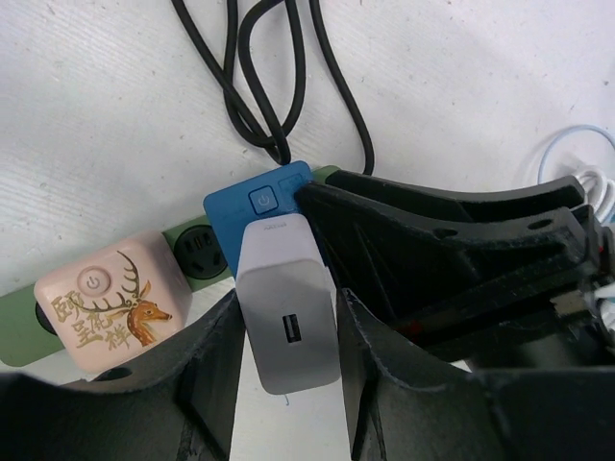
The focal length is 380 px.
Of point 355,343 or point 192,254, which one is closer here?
point 355,343

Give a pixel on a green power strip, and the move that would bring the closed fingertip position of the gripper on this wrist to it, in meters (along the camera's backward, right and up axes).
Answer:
(197, 254), offset (-0.100, -0.069, 0.011)

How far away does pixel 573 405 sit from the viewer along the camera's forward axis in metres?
0.032

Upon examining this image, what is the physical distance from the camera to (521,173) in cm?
33.8

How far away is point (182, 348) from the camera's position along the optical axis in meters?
0.089

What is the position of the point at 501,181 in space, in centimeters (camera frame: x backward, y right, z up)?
(-33.4, 16.8, 4.7)

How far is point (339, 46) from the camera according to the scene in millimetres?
273

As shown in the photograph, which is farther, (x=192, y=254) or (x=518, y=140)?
(x=518, y=140)

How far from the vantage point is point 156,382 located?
0.217 ft

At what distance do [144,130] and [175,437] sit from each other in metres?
0.234

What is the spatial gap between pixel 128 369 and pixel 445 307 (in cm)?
11.0

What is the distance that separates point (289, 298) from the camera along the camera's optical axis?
128 mm

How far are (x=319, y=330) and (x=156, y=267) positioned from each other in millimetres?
105

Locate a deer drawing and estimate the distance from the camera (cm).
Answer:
[101, 311], 18.4 cm

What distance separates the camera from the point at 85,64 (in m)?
0.236

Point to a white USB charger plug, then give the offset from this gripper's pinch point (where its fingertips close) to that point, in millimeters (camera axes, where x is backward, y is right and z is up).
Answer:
(289, 327), offset (18, 0, -8)

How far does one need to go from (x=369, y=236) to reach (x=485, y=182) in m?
0.213

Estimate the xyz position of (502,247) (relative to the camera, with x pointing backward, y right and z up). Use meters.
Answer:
(-0.125, 0.063, -0.005)

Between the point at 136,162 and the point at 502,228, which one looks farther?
the point at 136,162

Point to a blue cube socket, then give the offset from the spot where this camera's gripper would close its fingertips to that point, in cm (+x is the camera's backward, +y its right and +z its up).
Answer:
(255, 204), offset (-4.2, -2.2, 3.9)

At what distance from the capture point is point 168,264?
21.6 cm
